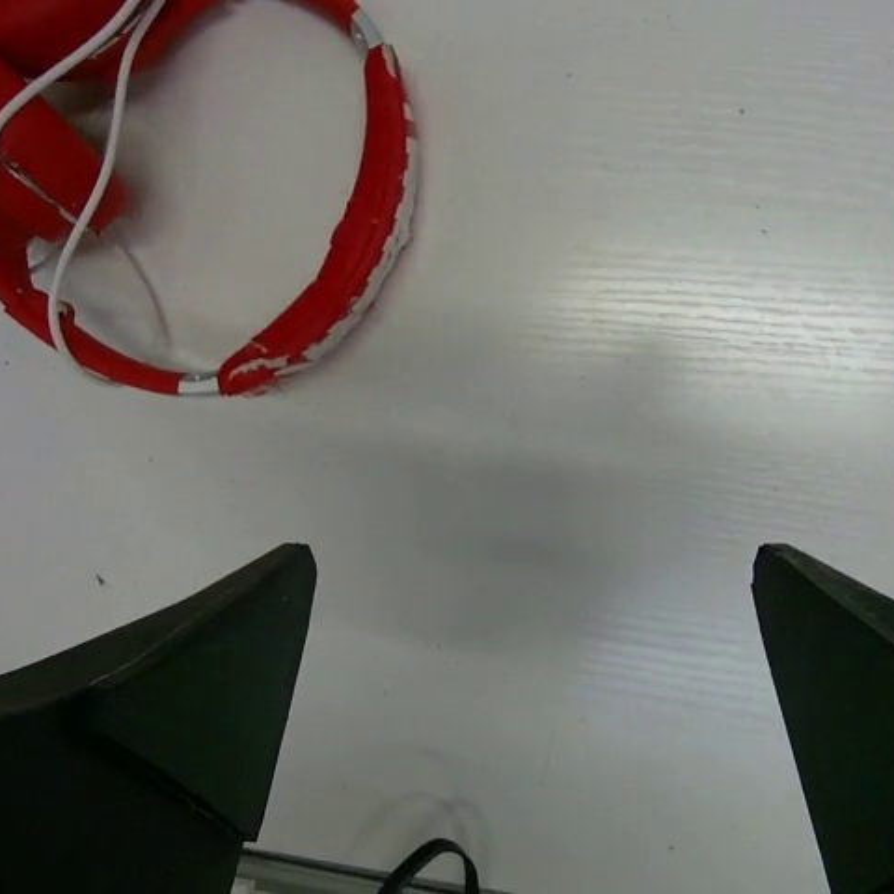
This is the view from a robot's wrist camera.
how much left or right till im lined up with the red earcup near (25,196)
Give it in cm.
17.0 cm to the left to line up with the red earcup near (25,196).
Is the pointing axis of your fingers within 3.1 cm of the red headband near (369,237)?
No
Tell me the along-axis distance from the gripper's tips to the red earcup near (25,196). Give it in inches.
Around 5.7 in forward.
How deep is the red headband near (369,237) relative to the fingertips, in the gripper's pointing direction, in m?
Around 0.142 m forward.
